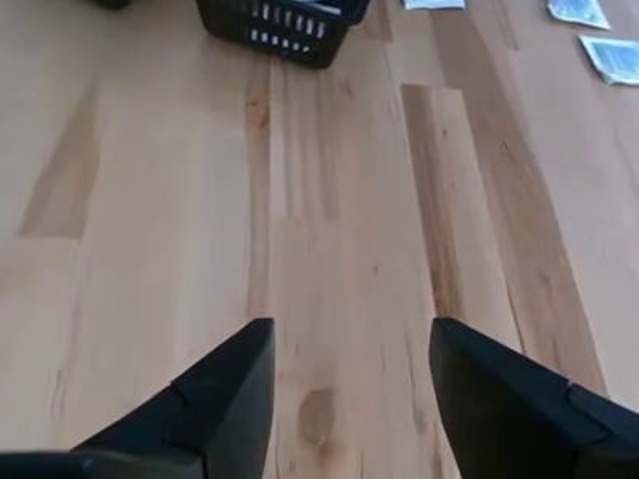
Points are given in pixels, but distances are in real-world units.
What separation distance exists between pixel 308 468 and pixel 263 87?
0.227m

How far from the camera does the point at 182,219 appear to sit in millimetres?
277

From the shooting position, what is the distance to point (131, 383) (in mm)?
231

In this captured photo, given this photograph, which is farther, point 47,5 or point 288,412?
point 47,5

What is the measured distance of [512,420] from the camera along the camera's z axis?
72 millimetres

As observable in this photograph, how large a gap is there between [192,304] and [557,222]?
0.728 feet

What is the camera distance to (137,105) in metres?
0.309

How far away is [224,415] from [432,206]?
0.259 metres

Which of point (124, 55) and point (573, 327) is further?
point (124, 55)

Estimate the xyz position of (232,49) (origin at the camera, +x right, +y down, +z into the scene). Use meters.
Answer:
(-0.058, -0.126, 0.345)

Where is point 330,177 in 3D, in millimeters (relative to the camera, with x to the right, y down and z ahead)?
(7, -36, 307)

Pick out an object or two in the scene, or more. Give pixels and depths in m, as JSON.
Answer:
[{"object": "pale butcher-block wooden worktop", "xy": [108, 200], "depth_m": 0.274}]

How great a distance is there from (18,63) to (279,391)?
0.249 m

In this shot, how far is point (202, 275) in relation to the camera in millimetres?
262

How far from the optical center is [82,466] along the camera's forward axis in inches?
1.34

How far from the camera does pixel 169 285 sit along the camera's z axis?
0.257 metres

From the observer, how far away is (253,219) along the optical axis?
28.4cm

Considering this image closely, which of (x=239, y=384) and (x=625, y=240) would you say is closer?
(x=239, y=384)
